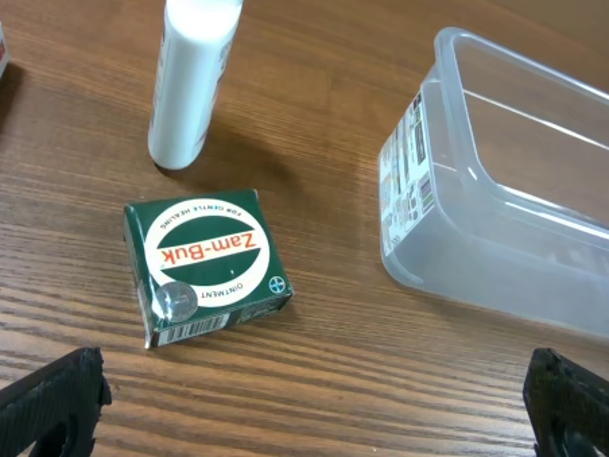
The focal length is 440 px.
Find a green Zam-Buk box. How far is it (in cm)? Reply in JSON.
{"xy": [206, 263], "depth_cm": 19.1}
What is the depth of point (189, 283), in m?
0.183
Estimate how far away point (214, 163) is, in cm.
26.1
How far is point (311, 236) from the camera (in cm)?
25.7
